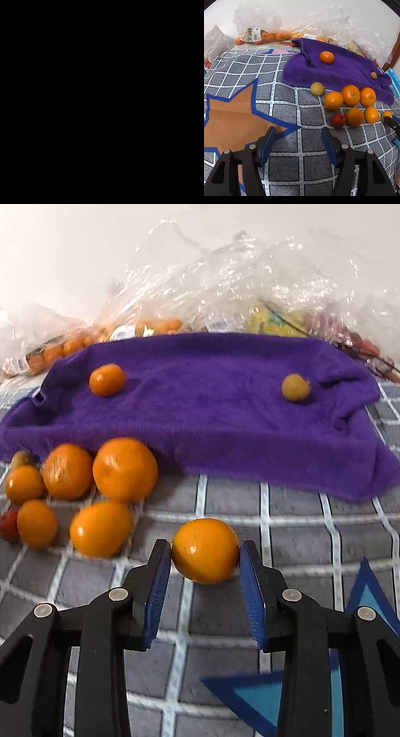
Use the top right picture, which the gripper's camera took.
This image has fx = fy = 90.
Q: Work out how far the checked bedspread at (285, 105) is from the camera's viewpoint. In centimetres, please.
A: 13.8
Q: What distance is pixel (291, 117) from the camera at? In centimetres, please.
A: 12.9
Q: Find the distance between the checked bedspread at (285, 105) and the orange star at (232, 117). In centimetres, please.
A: 8.7
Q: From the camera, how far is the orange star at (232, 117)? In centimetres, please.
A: 11.1
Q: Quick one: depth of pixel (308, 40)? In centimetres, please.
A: 27.5
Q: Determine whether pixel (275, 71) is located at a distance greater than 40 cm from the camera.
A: no
